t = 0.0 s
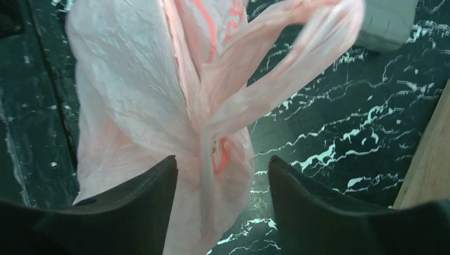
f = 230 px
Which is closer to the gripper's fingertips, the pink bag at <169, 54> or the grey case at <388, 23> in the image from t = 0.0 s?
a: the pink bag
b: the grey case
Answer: a
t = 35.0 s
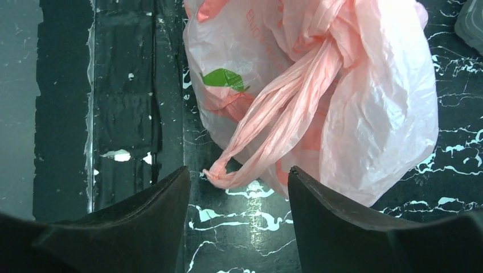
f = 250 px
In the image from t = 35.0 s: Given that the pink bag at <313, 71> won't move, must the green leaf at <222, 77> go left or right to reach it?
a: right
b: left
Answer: a
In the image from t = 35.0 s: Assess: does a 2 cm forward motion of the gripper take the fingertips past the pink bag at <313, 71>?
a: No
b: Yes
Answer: a
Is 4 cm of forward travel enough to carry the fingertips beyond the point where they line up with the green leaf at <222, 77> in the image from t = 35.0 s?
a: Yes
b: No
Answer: b
